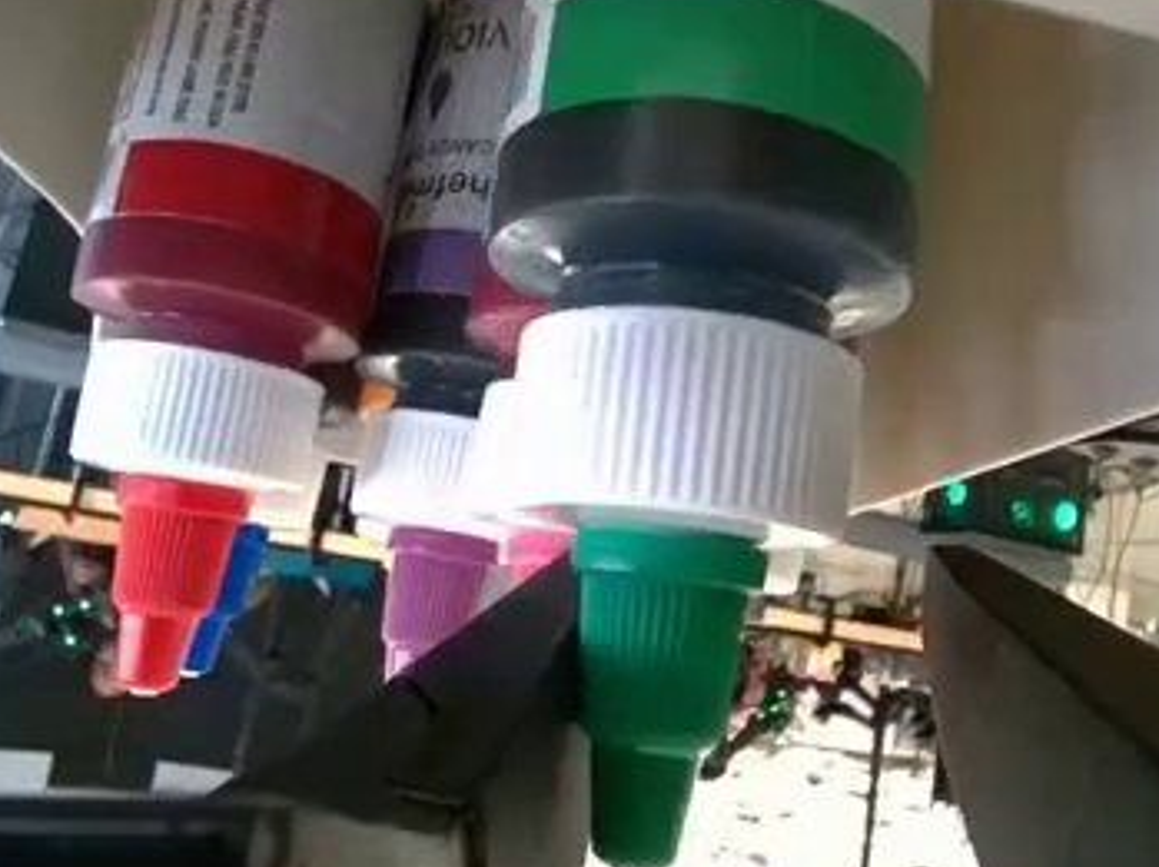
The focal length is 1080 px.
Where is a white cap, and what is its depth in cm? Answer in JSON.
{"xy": [197, 413], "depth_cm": 12.2}
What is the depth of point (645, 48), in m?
0.08
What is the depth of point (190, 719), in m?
3.37
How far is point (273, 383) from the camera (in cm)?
12.6
